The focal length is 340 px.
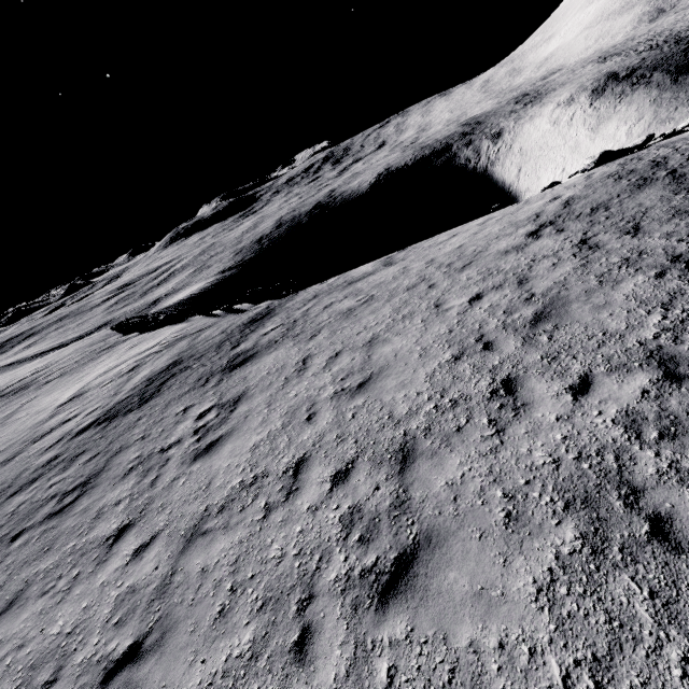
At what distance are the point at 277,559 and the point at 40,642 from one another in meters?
4.39

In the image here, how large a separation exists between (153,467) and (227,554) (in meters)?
4.34

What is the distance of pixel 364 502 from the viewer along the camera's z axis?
532cm

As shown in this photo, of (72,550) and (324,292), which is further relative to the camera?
(324,292)

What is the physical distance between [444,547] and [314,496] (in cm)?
231

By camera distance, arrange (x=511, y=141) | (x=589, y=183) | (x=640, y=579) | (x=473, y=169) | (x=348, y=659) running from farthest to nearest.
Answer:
(x=473, y=169)
(x=511, y=141)
(x=589, y=183)
(x=348, y=659)
(x=640, y=579)

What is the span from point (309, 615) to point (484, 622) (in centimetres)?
209

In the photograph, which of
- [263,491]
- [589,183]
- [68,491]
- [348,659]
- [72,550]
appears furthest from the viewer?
[589,183]

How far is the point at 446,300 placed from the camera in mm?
9633

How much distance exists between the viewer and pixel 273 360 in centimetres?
1115

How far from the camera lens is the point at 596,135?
59.3 m

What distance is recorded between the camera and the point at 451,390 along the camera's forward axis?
259 inches

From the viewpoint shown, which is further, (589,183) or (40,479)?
(589,183)

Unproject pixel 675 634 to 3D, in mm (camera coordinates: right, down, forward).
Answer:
(2832, 2482, 2947)

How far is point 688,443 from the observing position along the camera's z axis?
4129mm

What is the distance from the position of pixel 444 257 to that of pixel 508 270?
3199 millimetres

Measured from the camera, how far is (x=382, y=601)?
409 cm

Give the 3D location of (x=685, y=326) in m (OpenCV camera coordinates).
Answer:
(5.48, -0.29, 5.54)

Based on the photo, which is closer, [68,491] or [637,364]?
[637,364]

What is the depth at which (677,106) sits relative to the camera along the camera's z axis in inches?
2004

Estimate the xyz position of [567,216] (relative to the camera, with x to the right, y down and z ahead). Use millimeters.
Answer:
(7082, -4045, 10922)

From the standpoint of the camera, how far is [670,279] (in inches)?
259

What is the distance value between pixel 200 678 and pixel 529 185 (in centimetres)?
8198
